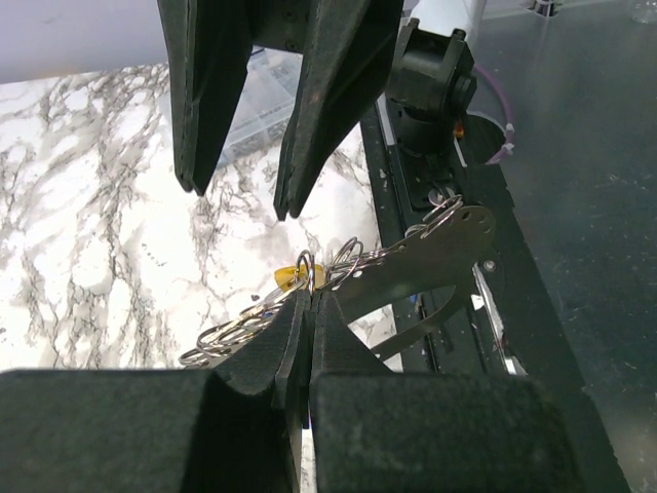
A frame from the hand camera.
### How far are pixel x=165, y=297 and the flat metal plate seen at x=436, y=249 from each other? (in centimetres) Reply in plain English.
The direct distance between pixel x=165, y=297 and the flat metal plate seen at x=436, y=249 works out to 35.3 cm.

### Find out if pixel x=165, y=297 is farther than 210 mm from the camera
Yes

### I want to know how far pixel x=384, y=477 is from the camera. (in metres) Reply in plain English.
Pixel x=384, y=477 sits 0.029 m from the camera.

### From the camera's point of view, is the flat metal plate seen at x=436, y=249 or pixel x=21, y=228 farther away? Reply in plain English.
Comparing pixel x=21, y=228 with the flat metal plate seen at x=436, y=249, the object at greater depth is pixel x=21, y=228.

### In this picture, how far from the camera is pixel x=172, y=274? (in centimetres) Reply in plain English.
From the lens, pixel x=172, y=274 is about 44.7 cm away.

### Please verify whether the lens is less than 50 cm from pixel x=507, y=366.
Yes

